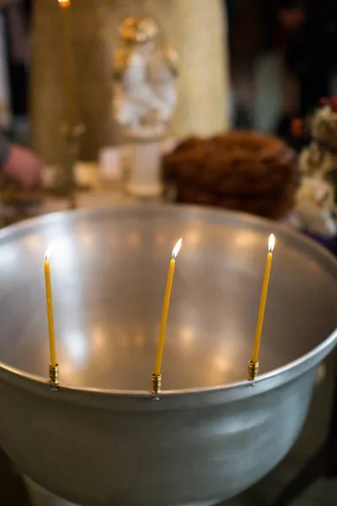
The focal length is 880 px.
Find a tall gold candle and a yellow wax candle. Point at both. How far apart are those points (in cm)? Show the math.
Tall gold candle: pixel (262, 311), depth: about 127.1 cm
Yellow wax candle: pixel (166, 309), depth: about 124.0 cm
Gap across the image: about 13.9 cm
Depth gap = 127.1 - 124.0 = 3.1 cm
Distance = sqrt(gap across the image^2 + depth gap^2) = sqrt(13.9^2 + 3.1^2) = 14.2 cm
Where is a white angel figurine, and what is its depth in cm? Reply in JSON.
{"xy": [144, 80], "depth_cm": 223.4}
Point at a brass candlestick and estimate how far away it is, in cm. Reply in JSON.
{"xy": [71, 159], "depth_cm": 217.2}
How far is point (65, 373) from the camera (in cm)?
172.9
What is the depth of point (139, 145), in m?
2.307
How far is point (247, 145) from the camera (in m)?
2.200
